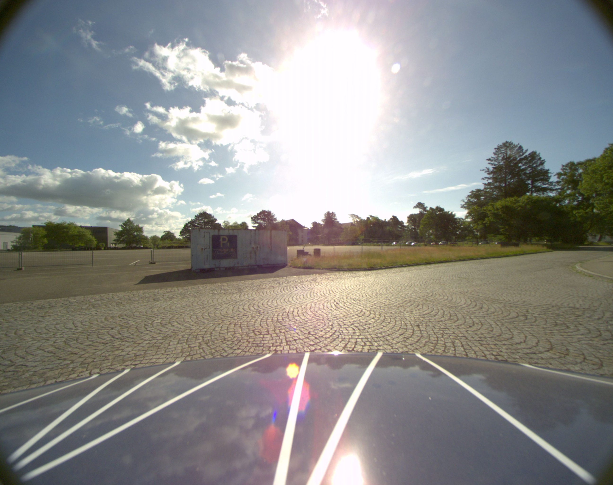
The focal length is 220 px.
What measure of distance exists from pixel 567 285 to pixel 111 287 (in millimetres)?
18908

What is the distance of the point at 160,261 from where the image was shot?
68.9ft

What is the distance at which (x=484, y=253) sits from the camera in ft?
78.6

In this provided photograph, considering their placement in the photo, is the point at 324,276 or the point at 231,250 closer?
the point at 324,276

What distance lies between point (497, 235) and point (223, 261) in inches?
2301

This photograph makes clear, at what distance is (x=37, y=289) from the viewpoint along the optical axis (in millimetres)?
8753

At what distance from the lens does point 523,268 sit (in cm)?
1396

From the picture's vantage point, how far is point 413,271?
525 inches

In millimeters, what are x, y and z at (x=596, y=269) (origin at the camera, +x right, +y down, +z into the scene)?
(17101, 1438, 12759)

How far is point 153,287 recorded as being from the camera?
8.90 metres

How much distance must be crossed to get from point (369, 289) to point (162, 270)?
44.9 ft

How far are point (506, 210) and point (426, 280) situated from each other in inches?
2050

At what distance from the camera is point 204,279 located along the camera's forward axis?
35.3 feet

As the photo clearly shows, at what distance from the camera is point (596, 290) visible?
7.82 metres

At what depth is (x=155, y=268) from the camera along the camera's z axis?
49.7 feet

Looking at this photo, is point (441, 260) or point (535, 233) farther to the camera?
point (535, 233)

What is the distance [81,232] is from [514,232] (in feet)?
419

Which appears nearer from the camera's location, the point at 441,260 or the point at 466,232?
the point at 441,260

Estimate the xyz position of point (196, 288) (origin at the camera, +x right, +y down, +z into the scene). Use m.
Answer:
(-4.56, 1.77, 8.81)

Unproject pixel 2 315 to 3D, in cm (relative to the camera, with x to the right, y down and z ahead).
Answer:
(-800, 184, 564)

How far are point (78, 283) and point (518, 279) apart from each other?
20.4 m

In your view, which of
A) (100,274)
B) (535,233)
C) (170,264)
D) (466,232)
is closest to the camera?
(100,274)

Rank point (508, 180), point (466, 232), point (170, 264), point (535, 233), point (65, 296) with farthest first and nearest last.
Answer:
point (508, 180)
point (466, 232)
point (535, 233)
point (170, 264)
point (65, 296)
